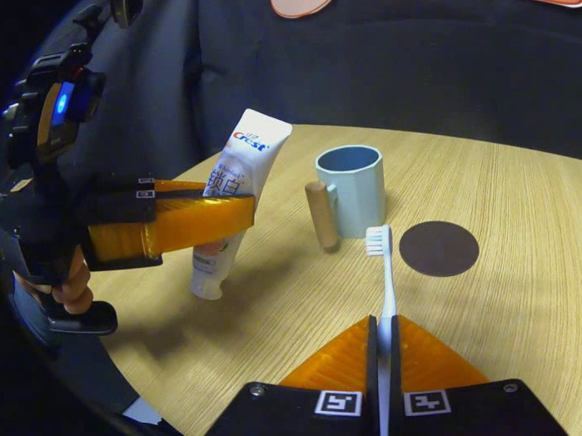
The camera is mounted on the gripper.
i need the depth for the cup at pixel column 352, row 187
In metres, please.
0.254 m

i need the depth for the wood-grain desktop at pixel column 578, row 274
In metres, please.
0.142 m

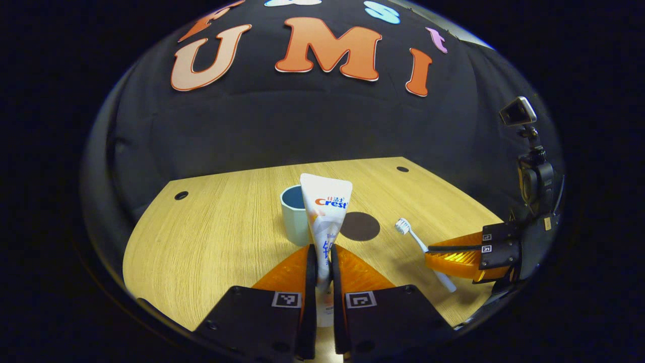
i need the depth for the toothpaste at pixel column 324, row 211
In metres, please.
0.129 m

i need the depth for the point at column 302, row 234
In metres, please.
0.273 m

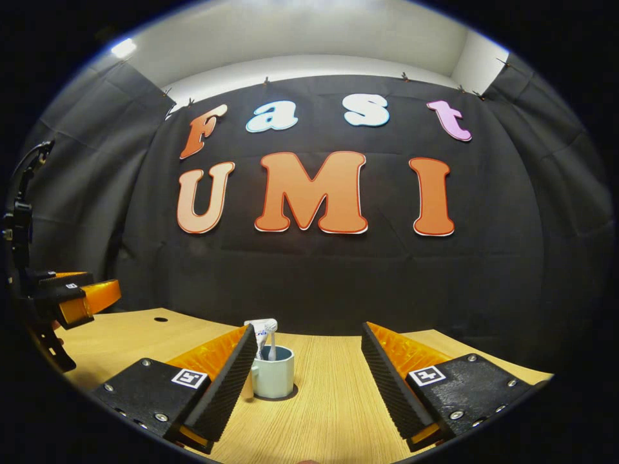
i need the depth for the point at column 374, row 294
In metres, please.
0.561 m

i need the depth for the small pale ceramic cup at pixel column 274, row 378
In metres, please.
0.223 m

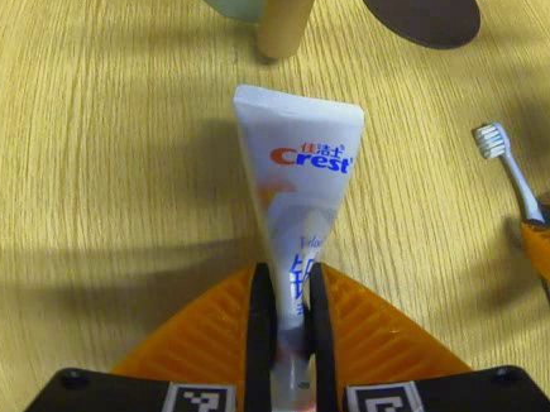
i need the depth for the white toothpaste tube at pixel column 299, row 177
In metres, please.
0.139 m

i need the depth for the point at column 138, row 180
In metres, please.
0.187 m

